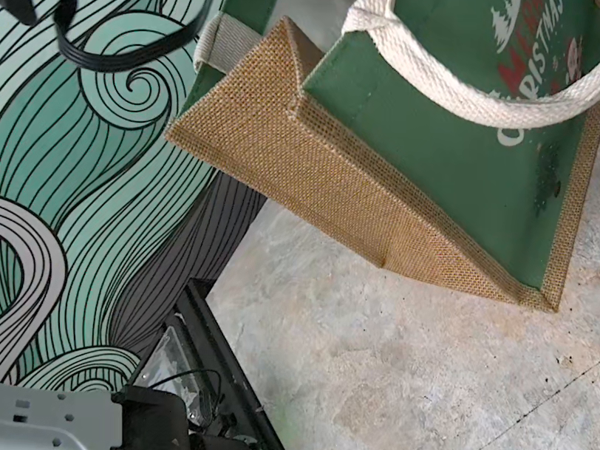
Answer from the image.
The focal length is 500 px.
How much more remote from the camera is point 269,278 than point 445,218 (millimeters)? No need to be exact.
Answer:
343
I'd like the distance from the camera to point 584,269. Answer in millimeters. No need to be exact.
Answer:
325
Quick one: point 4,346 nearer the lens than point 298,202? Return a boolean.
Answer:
false
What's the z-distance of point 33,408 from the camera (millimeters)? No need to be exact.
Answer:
391
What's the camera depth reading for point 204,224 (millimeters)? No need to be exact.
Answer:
742
